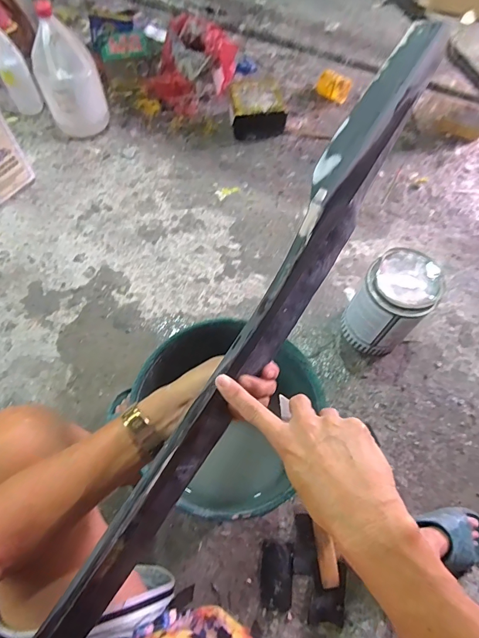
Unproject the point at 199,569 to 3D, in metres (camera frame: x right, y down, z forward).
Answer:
(-0.082, 0.517, 0.741)

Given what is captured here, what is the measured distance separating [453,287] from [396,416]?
1.410 ft

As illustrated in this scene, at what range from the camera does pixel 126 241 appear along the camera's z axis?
43.84 inches

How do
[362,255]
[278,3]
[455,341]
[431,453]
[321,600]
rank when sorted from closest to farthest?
[321,600] < [431,453] < [455,341] < [362,255] < [278,3]

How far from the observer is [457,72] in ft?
2.862

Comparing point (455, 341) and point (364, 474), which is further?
point (455, 341)

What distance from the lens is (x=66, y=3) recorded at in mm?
1648

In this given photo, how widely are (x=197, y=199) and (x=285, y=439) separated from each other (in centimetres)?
102.4

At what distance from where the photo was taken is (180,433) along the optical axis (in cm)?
34.0

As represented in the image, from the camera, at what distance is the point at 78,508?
1.170 feet

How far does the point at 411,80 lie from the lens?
43.6cm

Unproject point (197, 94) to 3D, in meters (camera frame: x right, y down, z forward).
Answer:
(-0.142, -0.762, 1.367)

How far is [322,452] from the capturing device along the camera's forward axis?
0.935ft

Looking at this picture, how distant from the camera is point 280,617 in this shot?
0.702m

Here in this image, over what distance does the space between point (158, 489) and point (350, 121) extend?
43.0 centimetres

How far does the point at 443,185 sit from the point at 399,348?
0.612 m

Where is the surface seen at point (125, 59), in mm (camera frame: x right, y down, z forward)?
(-385, -869, 1363)

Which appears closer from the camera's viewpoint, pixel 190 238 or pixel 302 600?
pixel 302 600

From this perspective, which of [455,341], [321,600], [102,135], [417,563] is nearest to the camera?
[417,563]

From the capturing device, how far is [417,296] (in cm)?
81.4

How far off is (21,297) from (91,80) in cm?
65.8

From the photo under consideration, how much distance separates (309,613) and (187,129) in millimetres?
1395

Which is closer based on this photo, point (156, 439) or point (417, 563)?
point (417, 563)
